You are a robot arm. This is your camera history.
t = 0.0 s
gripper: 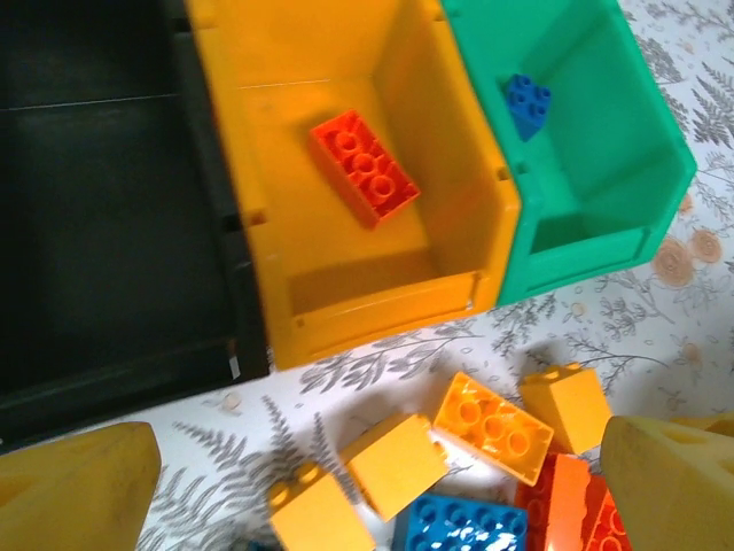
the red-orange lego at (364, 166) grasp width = 3.6 cm
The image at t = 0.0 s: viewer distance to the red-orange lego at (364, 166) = 25.6 cm
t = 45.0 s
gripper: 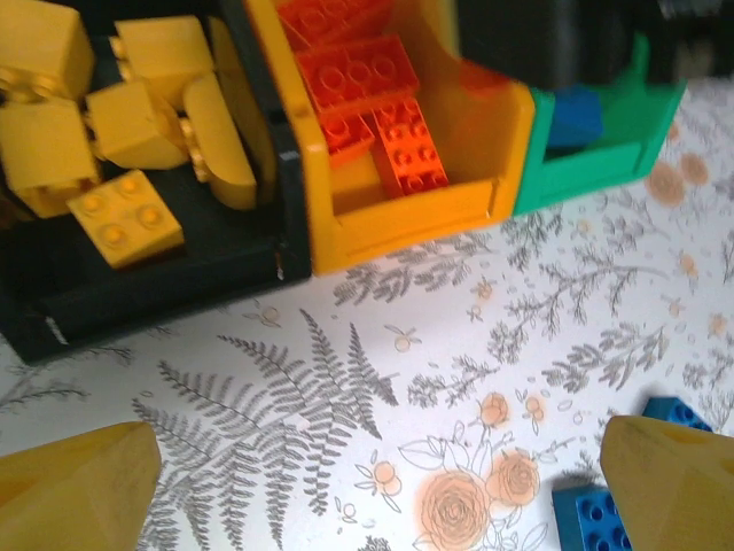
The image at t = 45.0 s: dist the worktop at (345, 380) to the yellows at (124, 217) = 12.9 cm
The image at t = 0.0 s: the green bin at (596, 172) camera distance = 29.2 cm
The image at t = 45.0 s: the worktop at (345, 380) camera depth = 23.5 cm
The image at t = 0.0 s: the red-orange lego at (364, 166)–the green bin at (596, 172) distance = 15.7 cm
